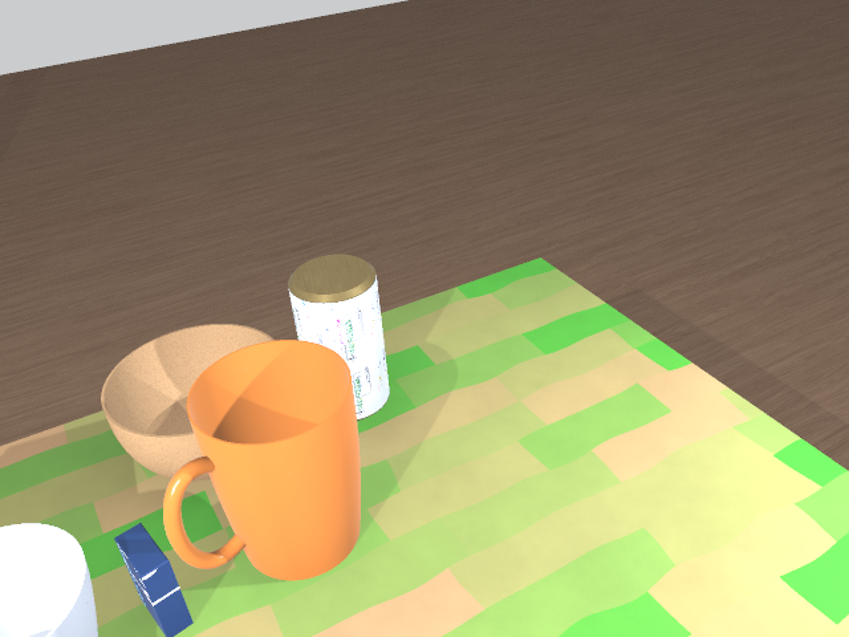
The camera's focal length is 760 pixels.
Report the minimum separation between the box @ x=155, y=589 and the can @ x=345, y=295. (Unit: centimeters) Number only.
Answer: 17.3
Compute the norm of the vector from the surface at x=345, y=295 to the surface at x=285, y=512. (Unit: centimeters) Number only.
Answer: 16.6
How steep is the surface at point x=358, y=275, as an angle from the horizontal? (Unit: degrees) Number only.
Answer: 1
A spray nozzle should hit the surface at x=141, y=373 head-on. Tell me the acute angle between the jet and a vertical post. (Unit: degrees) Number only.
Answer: 84
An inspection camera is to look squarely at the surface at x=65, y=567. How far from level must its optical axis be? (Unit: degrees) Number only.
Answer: 10
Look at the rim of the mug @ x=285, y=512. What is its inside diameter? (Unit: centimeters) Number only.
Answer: 9.4
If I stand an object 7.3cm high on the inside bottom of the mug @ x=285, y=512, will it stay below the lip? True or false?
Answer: true
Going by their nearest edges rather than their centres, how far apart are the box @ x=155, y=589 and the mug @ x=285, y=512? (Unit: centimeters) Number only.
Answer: 0.6
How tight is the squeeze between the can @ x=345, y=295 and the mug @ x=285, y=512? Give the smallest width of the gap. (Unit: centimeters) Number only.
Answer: 5.9
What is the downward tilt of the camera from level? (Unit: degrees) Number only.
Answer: 34
